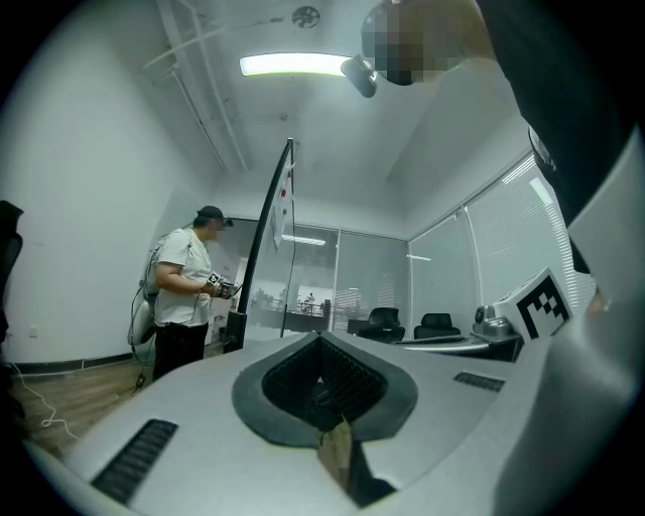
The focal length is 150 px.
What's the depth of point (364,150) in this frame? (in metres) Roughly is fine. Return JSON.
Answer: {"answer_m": 2.3}
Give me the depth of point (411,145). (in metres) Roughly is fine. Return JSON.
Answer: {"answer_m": 2.1}
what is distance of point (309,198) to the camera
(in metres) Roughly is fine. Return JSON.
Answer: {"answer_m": 2.6}
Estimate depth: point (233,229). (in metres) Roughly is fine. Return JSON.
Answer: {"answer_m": 2.5}
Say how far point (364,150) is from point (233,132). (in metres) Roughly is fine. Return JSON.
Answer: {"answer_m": 2.2}
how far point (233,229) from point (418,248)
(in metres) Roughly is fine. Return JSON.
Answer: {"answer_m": 3.2}
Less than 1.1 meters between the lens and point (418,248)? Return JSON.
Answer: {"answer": false}
